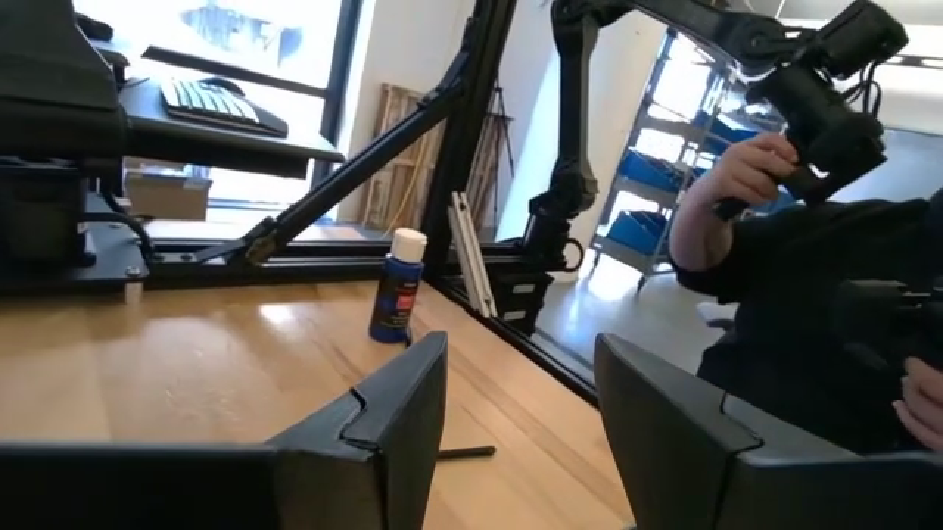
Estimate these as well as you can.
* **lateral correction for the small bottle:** left 73 millimeters
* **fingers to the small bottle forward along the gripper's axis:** 277 millimeters
